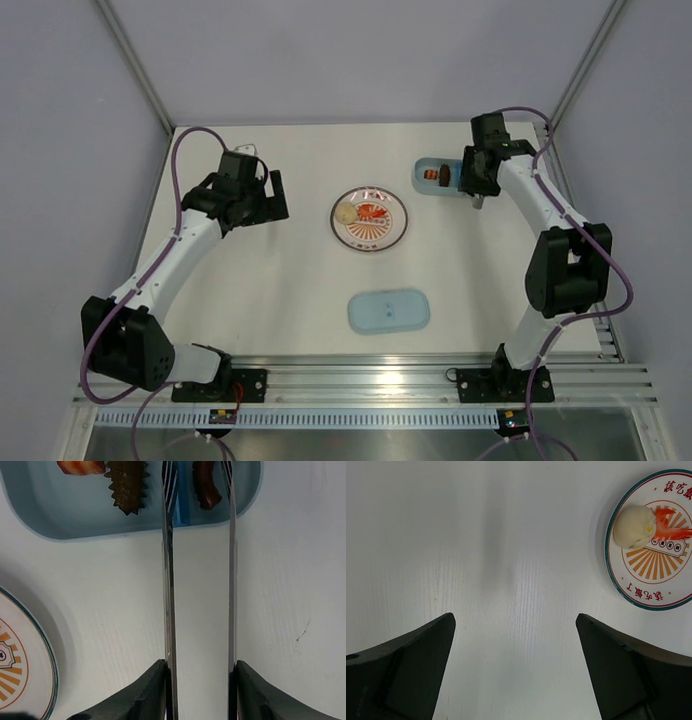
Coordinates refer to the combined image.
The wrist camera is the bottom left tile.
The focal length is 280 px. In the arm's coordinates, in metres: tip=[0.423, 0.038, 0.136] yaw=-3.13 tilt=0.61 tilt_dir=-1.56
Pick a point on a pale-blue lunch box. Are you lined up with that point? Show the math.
Pale-blue lunch box: pixel (47, 508)
Spot straight below the gripper: (202, 617)
Error right in the picture ≈ -0.131 m
Error up in the picture ≈ 0.100 m
Picture right, in the arm's axes = (cos(yaw), sin(yaw)) = (cos(-3.13), sin(-3.13)) = (-1.000, -0.012)
Picture up, in the arm's axes = (-sin(yaw), cos(yaw)) = (0.012, -1.000)
Move = error right × picture right + error up × picture up = -0.131 × (-1.000, -0.012) + 0.100 × (0.012, -1.000) = (0.132, -0.098) m
Goal = tip + move = (0.423, 0.038) + (0.132, -0.098) = (0.555, -0.060) m
Distance to move = √(0.132² + (-0.098)²) = 0.164 m
Lined up (within 0.02 m)? 0.164 ≥ 0.02, so no
